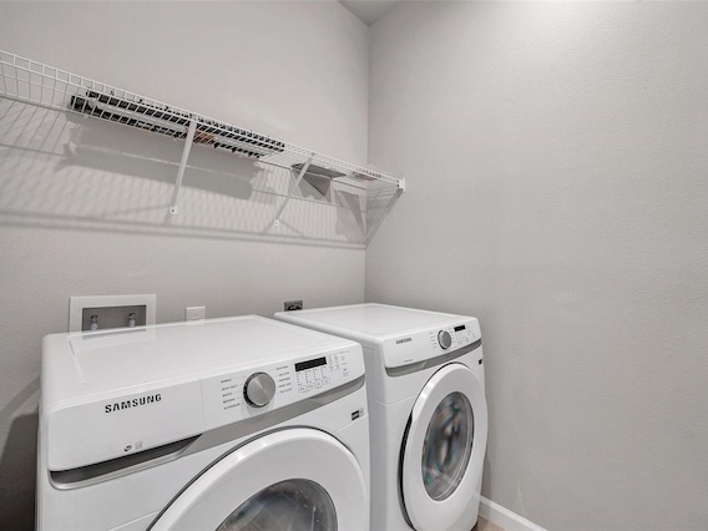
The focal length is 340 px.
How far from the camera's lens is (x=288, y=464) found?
2.43ft

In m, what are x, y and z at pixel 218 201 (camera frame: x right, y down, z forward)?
(-0.59, -0.28, 1.53)

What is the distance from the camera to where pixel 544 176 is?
142 cm

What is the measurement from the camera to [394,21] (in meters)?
2.05

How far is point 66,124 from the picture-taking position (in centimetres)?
118

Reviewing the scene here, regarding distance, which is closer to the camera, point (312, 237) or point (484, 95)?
point (484, 95)

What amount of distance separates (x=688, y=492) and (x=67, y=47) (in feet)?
8.18

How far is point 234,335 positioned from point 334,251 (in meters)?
1.04

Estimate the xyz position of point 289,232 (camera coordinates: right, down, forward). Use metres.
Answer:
(-0.33, -0.17, 1.79)

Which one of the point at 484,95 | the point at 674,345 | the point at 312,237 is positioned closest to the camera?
the point at 674,345

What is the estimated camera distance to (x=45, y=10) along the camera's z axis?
1128 millimetres

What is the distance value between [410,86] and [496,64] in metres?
0.51

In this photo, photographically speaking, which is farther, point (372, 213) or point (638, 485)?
point (372, 213)

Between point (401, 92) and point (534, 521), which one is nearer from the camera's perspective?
point (534, 521)

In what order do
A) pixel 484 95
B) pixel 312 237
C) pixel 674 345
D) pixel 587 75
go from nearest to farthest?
pixel 674 345, pixel 587 75, pixel 484 95, pixel 312 237

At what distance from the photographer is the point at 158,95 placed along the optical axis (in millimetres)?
1354

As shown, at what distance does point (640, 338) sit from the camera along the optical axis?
1.17 m

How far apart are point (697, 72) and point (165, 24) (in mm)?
1896

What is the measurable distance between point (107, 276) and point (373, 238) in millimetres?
1363

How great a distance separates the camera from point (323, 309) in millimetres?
1679

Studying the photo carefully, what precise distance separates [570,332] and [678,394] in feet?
1.17

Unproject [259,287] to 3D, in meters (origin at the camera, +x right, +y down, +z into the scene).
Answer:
(-0.45, 0.11, 1.67)

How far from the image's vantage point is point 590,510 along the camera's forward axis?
1.27 m
